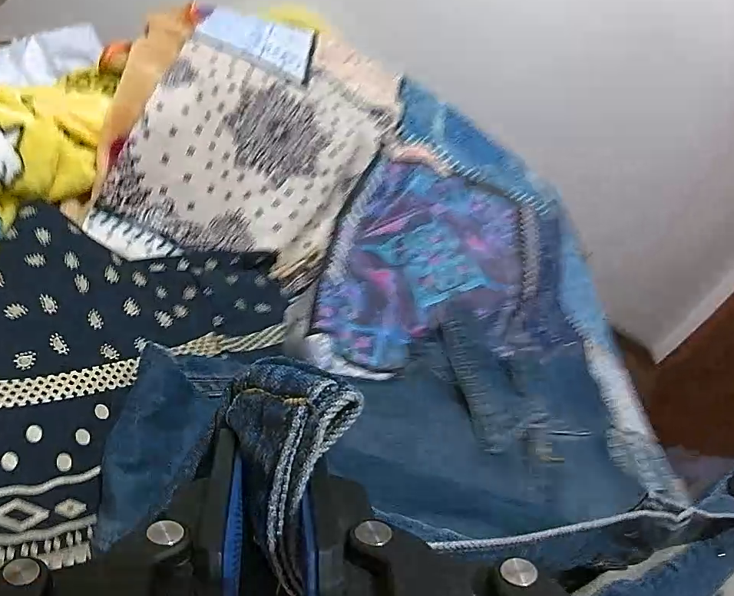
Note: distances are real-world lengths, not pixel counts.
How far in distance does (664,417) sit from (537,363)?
6.685 feet

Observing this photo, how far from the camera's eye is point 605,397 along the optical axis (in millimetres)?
359

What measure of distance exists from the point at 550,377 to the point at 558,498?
0.10 meters

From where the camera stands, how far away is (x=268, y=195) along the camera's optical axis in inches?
15.29

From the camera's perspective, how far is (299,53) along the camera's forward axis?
0.46 meters

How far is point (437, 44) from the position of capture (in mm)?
1161

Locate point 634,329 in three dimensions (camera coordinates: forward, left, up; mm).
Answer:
(1980, -1284, -126)

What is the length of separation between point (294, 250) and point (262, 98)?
0.461 ft

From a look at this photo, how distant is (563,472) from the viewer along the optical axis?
26.3 cm

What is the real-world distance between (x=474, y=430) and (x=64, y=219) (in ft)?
0.92

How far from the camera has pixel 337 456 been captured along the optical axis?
9.08 inches

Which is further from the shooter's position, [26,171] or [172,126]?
[172,126]

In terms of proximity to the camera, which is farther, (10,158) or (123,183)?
(123,183)

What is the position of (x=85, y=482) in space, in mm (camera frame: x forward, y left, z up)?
(173, 124, -84)

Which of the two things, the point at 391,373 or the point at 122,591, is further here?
the point at 391,373

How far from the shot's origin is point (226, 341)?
283mm

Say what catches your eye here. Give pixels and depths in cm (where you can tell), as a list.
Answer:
- blue denim jacket (475, 442): 26.2 cm
- dark dotted cloth (55, 382): 18.7 cm
- folded denim cuff (292, 405)
- beige patterned cloth (238, 166): 37.4 cm

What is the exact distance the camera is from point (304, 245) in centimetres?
40.1
